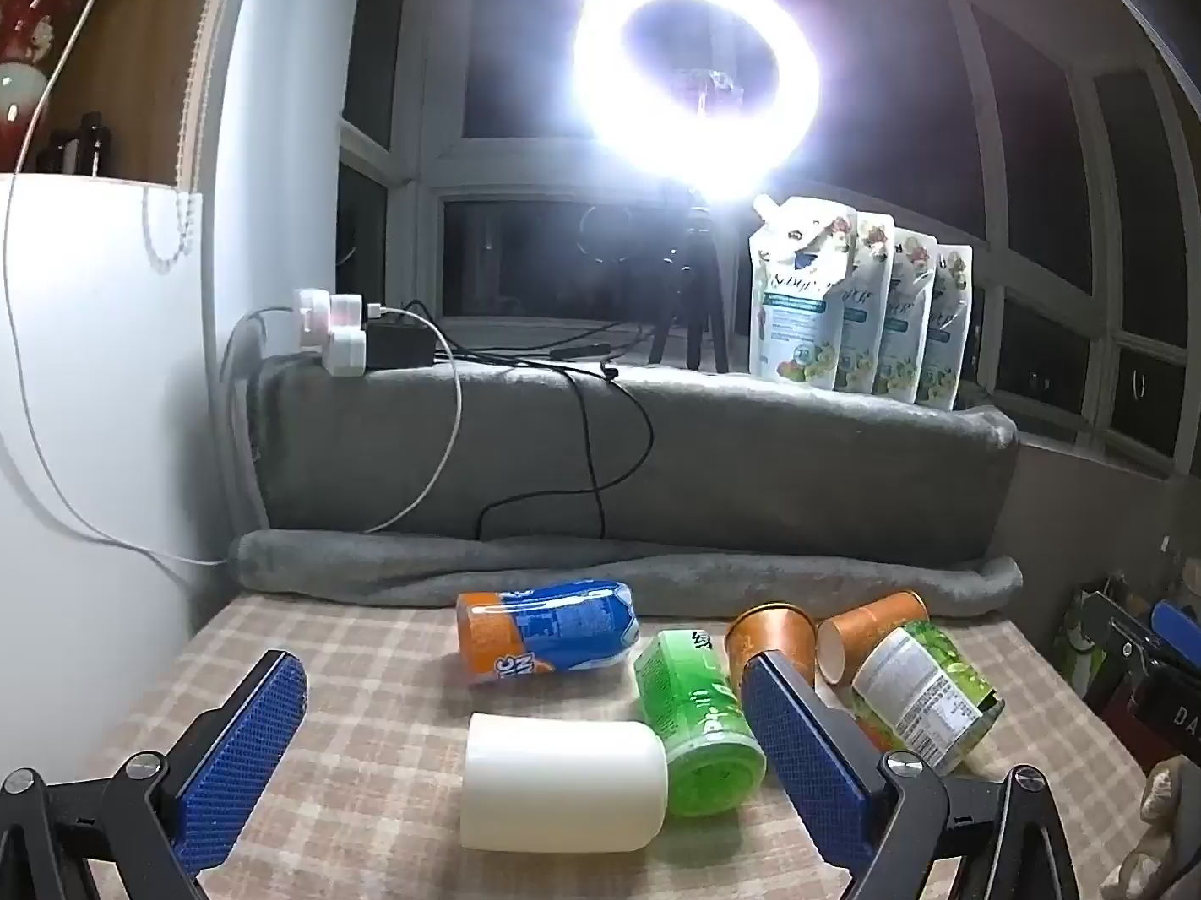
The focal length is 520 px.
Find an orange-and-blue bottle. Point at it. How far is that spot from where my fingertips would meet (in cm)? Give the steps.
Where the fingertips would meet: at (524, 640), depth ≈ 13.1 cm
Orange-and-blue bottle: at (548, 631), depth ≈ 34.2 cm
Forward = object depth − fingertip depth = 34.2 − 13.1 = 21.1 cm
Right of the fingertips ≈ 1.6 cm
Down from the fingertips ≈ 5.0 cm
Distance = √(forward² + right² + down²) = √(21.1² + 1.6² + 5.0²) = 21.7 cm
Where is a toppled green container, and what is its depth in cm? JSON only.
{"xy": [696, 724], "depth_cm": 24.7}
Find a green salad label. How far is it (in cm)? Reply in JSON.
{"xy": [928, 699], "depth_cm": 23.2}
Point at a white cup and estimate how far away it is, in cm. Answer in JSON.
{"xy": [565, 785], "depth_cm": 21.1}
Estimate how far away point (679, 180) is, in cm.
44.5
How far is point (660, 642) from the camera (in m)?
0.33
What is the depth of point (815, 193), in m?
0.95
